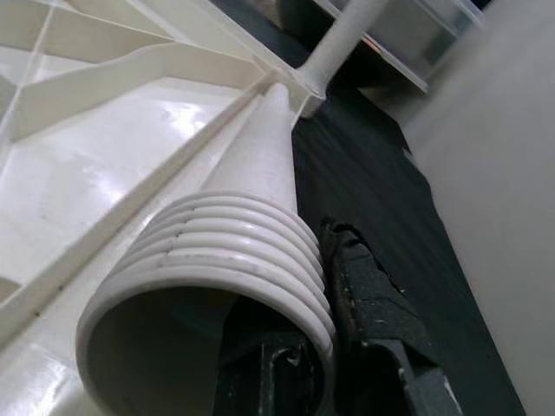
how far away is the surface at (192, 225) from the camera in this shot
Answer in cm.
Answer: 6.6 centimeters
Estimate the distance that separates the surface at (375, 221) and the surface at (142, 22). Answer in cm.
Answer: 28.5 centimeters
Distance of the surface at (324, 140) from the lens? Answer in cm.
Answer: 43.2 centimeters
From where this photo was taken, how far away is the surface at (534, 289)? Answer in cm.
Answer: 38.2 centimeters
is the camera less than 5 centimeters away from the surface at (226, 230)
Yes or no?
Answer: No
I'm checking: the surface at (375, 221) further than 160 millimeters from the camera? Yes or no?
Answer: Yes
